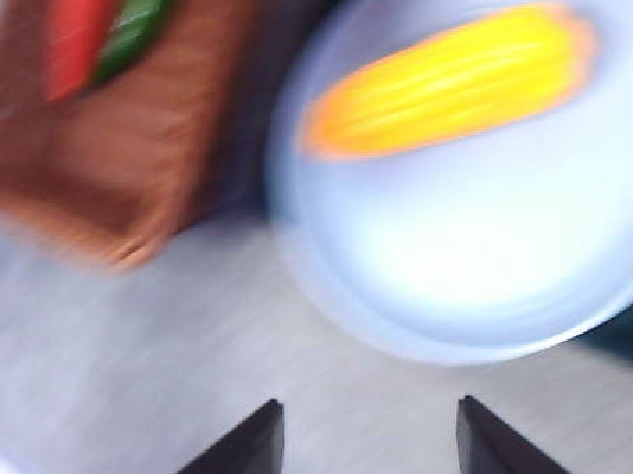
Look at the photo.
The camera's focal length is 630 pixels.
To tow the corn at x=486, y=74 toward the nearer side edge of the picture, do you pull it right?
Yes

Suppose another picture is butted against this photo's right edge. Is the corn at x=486, y=74 nearer that shared border than the opposite edge?
Yes

